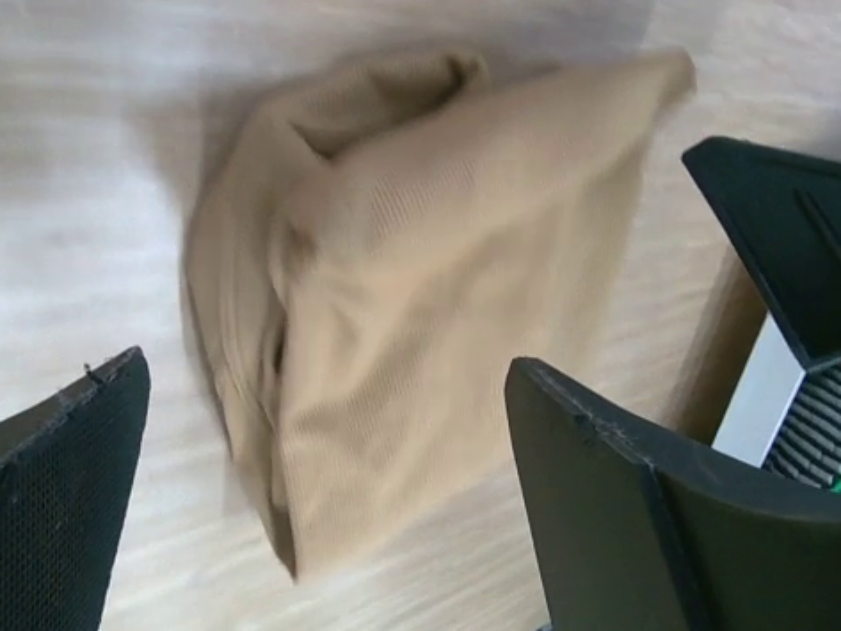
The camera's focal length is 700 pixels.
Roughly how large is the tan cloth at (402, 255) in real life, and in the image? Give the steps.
True size: about 19.6 cm
Opposite edges: (285, 562), (479, 58)
Apparent size = sqrt((479 - 285)^2 + (562 - 58)^2) = 540 px
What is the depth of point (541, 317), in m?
0.293
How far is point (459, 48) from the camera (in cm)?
24.7
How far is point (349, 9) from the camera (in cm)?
21.5
